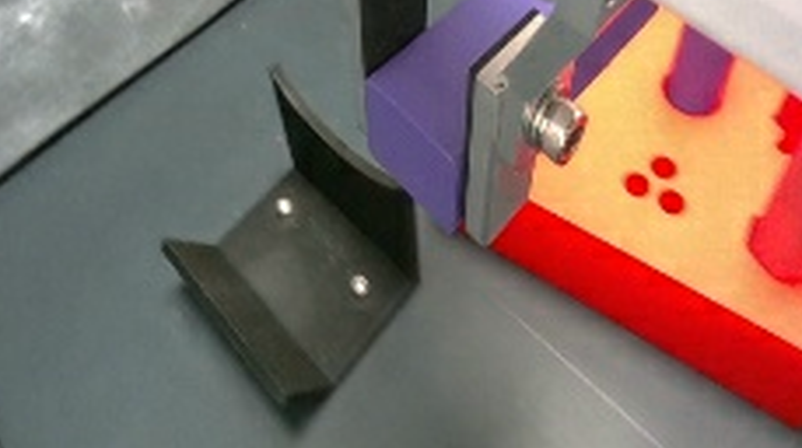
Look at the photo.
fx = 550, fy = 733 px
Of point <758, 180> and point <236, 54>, point <236, 54> is lower.
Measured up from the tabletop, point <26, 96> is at twenty-seven millimetres.
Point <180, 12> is seventeen millimetres above the tabletop.
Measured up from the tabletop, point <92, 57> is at twenty-four millimetres.
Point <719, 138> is forty-nine millimetres above the tabletop.
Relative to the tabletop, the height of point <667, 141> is forty-nine millimetres.
